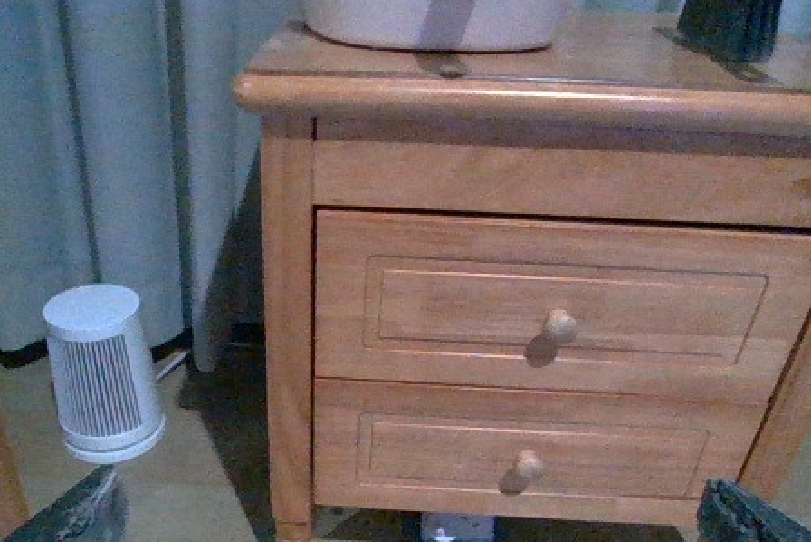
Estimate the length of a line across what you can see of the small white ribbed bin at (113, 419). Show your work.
Actual span ~ 10.7 cm
Edge pixels: (55, 383), (152, 362)
Apparent span = sqrt((152 - 55)**2 + (383 - 362)**2) = 99 px
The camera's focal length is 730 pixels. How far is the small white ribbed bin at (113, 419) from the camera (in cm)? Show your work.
Depth = focal length * actual span / apparent span = 730 * 10.7 / 99 = 78.9 cm
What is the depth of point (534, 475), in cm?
62.1
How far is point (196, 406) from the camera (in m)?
0.959
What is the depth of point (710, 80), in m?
0.476
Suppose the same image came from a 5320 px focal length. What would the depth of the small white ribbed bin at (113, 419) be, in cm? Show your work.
Depth = focal length * actual span / apparent span = 5320 * 10.7 / 99 = 575.0 cm
